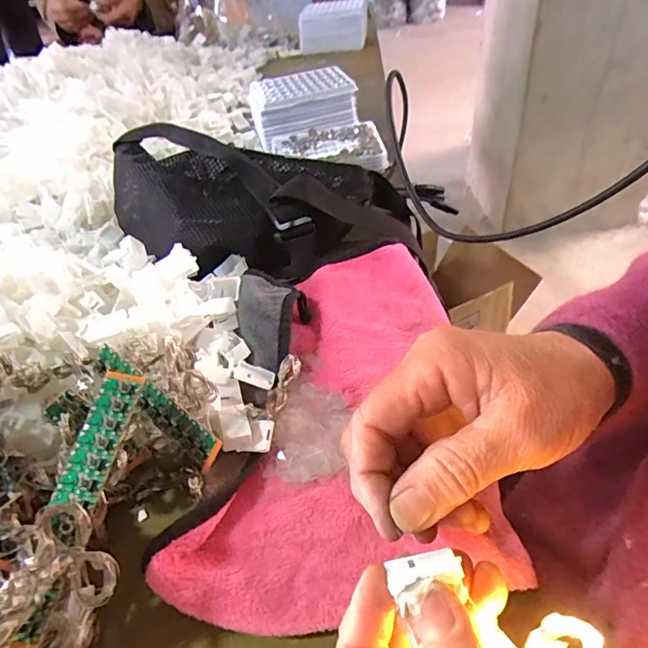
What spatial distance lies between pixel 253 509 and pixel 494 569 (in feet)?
0.48

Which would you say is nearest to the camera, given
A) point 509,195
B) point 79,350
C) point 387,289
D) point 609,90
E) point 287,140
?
point 79,350

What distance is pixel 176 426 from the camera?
0.941 feet

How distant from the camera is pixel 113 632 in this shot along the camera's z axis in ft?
0.81

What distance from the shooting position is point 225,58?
0.98 meters

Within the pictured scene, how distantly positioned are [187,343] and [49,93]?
499 mm

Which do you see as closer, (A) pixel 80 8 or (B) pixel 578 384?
(B) pixel 578 384

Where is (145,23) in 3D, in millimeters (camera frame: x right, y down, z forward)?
(-451, -758, 1220)

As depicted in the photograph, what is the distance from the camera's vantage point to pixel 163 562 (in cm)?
24.4

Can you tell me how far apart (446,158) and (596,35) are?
1.00m

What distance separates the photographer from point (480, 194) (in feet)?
5.90

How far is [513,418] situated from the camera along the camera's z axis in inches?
7.50

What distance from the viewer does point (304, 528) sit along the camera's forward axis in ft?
0.88

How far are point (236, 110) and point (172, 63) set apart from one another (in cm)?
19.7

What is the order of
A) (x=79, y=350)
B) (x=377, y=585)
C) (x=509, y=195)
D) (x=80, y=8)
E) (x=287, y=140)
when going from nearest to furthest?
(x=377, y=585), (x=79, y=350), (x=287, y=140), (x=80, y=8), (x=509, y=195)

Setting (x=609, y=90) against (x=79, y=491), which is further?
(x=609, y=90)

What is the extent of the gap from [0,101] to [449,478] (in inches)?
29.50

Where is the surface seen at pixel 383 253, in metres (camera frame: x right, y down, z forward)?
(0.052, -0.061, 0.422)

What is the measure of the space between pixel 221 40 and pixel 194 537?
1.10 m

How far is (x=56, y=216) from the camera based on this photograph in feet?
1.69

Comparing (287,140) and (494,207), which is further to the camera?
(494,207)

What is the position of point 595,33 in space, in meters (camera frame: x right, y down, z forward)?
(0.709, -0.757, 1.262)

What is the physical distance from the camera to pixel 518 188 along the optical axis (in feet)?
5.06
